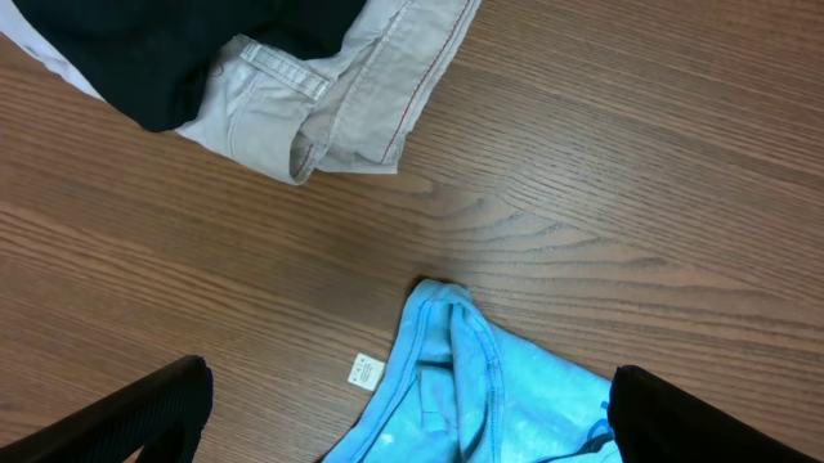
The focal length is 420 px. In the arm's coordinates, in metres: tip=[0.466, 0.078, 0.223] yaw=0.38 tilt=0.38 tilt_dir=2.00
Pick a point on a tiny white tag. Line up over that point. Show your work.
Tiny white tag: at (367, 368)
Spot straight below the gripper: (417, 252)
Offset right in the image ≈ -0.039 m
Offset up in the image ≈ -0.094 m
Image right, in the arm's axes = (cos(yaw), sin(yaw)) = (cos(0.38), sin(0.38)) = (0.929, 0.371)
Image up, in the arm's axes = (-sin(yaw), cos(yaw)) = (-0.371, 0.929)
Move = offset right × image right + offset up × image up = -0.039 × (0.929, 0.371) + (-0.094) × (-0.371, 0.929) = (-0.001, -0.102) m
Goal = tip + move = (0.466, 0.078) + (-0.001, -0.102) = (0.465, -0.024) m
Length of the move = √((-0.001)² + (-0.102)²) = 0.102 m
Lined up already (within 0.02 m)? 0.102 ≥ 0.02, so no
